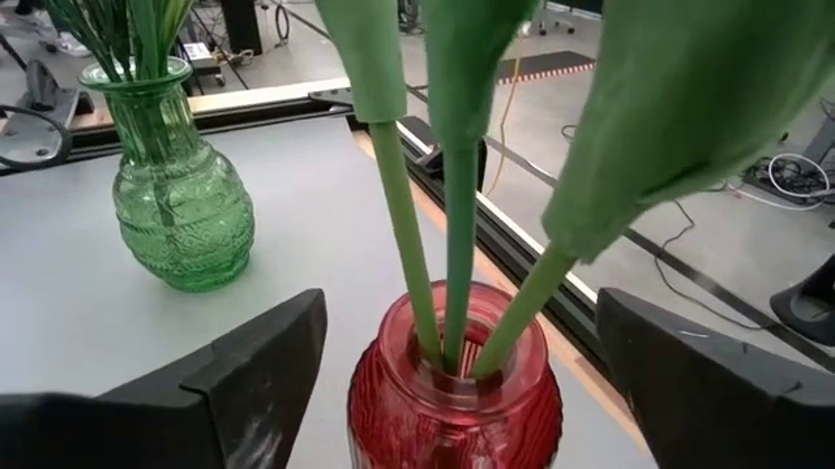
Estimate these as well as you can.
The alignment correction needed for the red vase seen at (x=450, y=396) in the gripper's own frame is 5 mm to the left and 4 mm down.
